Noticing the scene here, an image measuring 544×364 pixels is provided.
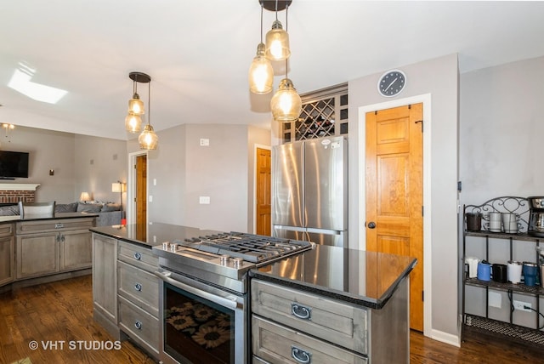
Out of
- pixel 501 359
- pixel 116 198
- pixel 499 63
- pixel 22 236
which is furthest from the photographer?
pixel 116 198

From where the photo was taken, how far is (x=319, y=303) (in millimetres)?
1132

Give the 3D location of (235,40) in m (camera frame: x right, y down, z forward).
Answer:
(-0.30, -1.13, 2.21)

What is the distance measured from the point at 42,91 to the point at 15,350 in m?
2.80

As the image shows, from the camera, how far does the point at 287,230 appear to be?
330 cm

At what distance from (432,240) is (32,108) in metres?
5.40

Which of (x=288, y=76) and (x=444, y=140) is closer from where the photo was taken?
(x=444, y=140)

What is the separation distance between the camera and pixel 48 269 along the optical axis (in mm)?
3713

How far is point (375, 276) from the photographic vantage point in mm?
1265

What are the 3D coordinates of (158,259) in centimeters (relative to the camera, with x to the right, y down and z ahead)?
(-79, 54, 192)

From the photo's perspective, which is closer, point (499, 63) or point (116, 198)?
point (499, 63)

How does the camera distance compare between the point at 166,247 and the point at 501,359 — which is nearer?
the point at 166,247

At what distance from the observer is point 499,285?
90.7 inches

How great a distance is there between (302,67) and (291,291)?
218 centimetres

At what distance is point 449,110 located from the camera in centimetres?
238

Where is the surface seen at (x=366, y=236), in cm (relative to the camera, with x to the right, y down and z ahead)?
(96, 55, 280)

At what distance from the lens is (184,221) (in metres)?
4.77

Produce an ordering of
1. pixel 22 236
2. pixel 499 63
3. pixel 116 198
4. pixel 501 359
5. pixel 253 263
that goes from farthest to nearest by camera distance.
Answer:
1. pixel 116 198
2. pixel 22 236
3. pixel 499 63
4. pixel 501 359
5. pixel 253 263

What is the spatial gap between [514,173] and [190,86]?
338cm

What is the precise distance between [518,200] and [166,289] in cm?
304

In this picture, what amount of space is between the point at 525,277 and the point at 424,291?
0.78m

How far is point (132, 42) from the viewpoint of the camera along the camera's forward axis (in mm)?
2221

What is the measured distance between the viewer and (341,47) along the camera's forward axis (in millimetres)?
2293
